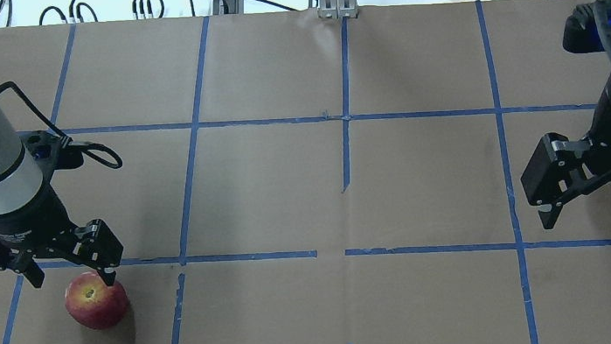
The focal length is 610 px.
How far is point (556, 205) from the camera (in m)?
0.515
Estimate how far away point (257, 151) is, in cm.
96.5
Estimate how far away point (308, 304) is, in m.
0.859
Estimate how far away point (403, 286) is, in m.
0.859
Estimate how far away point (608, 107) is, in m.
0.429
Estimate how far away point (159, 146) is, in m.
0.984
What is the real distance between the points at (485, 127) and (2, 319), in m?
0.773
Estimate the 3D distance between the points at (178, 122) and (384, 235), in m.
0.392
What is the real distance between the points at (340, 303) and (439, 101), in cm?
38.0
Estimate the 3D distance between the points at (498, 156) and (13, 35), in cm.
88.3
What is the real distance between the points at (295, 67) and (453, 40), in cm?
27.3
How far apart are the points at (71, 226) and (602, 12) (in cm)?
55.8
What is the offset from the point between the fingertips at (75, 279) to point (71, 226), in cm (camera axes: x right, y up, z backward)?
3.1, 6.2, 8.4
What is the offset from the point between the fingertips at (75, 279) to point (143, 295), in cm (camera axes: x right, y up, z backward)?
4.9, -2.6, -11.4
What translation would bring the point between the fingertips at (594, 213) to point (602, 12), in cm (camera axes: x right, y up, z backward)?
-4.2, 13.6, 11.1
